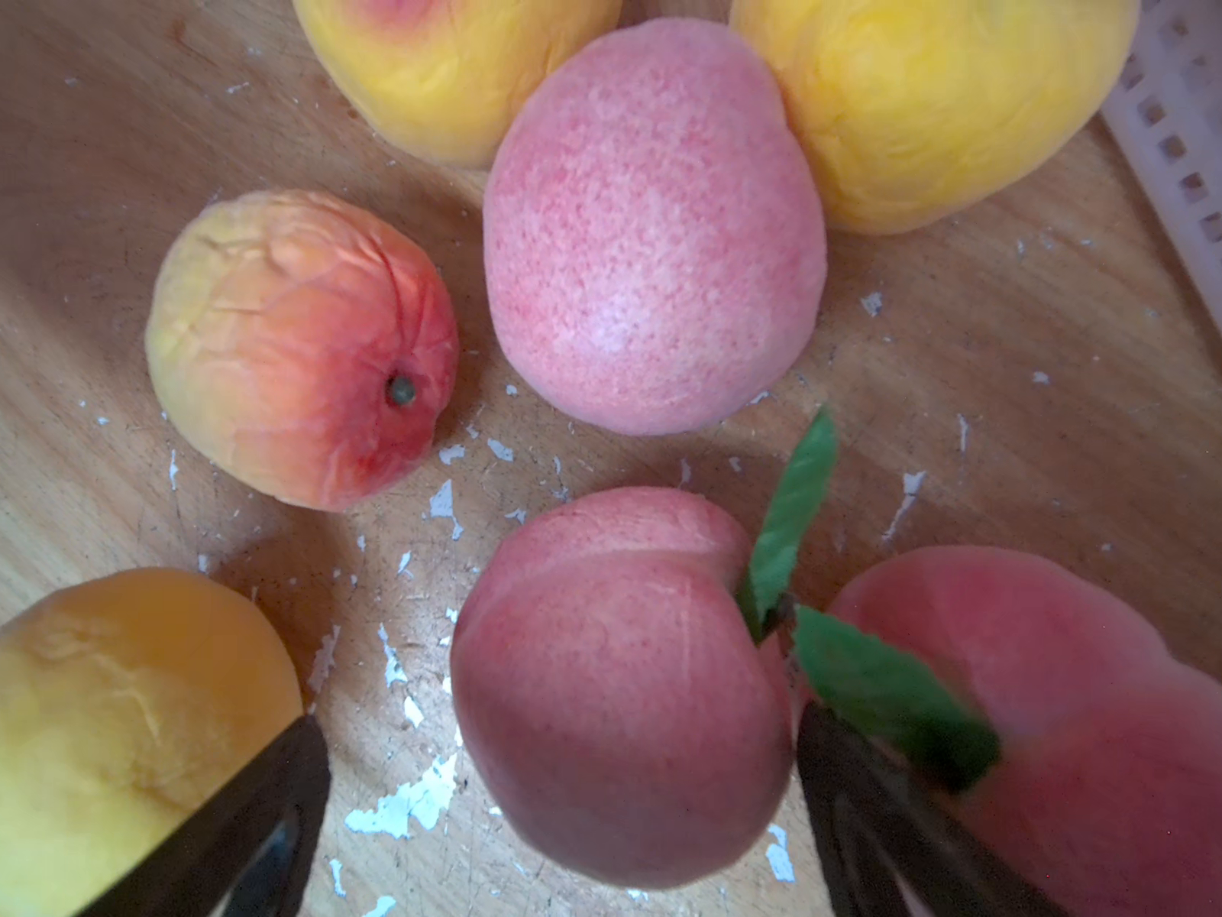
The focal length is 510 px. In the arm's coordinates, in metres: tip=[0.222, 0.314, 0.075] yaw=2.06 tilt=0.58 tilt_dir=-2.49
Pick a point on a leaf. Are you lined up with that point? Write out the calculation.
Leaf: at (877, 685)
Spot straight below the gripper: (568, 741)
Offset right in the image ~ 0.053 m
Offset up in the image ~ 0.014 m
Image right, in the arm's axes = (cos(yaw), sin(yaw)) = (cos(2.06), sin(2.06)) = (-0.470, 0.883)
Image up, in the arm's axes = (-sin(yaw), cos(yaw)) = (-0.883, -0.470)
Move = offset right * image right + offset up * image up = 0.053 * (-0.470, 0.883) + 0.014 * (-0.883, -0.470) = (-0.037, 0.040) m
Goal = tip + move = (0.222, 0.314) + (-0.037, 0.040) = (0.185, 0.354) m
Length of the move = sqrt((-0.037)**2 + 0.040**2) = 0.054 m
Lined up (within 0.02 m)? 0.054 >= 0.02, so no
